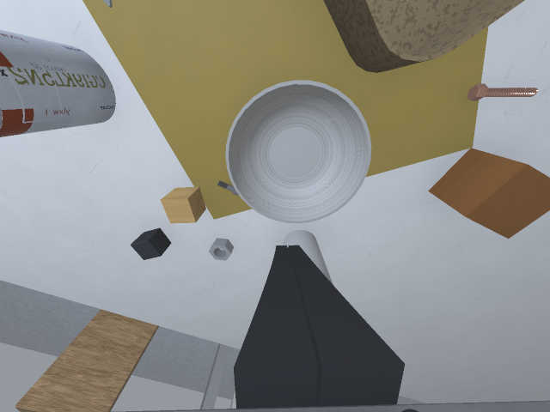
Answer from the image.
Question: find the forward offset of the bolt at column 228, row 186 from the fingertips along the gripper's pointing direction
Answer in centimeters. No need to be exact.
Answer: 14

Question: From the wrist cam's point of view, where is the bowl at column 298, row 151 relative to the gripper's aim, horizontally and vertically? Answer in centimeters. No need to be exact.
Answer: 2 to the right, 7 up

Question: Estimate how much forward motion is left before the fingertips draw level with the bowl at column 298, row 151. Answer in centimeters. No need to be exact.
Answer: 12

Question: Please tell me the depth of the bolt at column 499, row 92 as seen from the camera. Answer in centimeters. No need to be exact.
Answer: 18

